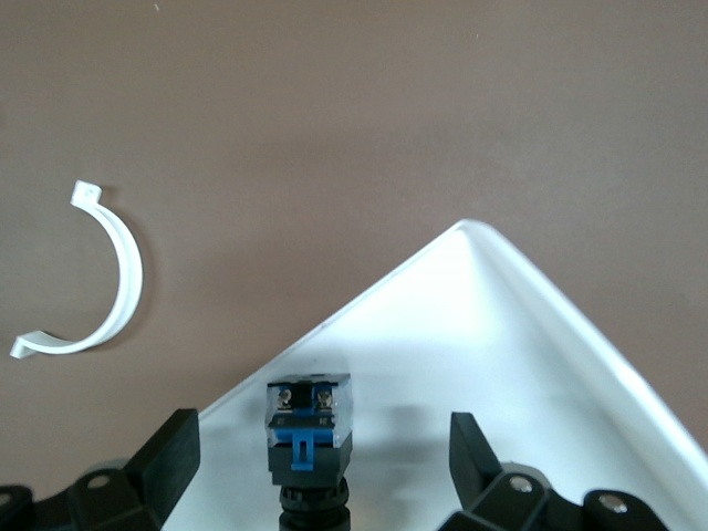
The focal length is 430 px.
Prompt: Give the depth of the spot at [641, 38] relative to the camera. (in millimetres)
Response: Around 379 millimetres.

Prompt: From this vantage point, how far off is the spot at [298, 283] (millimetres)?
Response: 421 millimetres or so.

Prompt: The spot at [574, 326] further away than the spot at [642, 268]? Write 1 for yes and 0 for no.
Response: 0

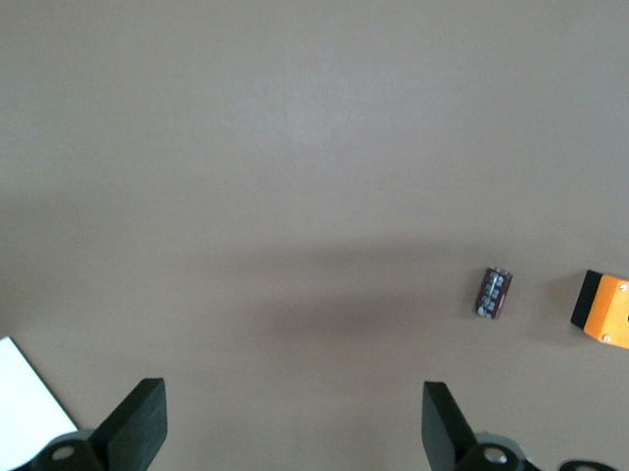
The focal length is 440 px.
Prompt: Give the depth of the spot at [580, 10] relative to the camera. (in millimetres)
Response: Around 509 millimetres.

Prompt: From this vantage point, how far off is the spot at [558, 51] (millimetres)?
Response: 517 millimetres or so.

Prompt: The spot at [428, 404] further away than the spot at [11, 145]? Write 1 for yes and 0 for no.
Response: 0

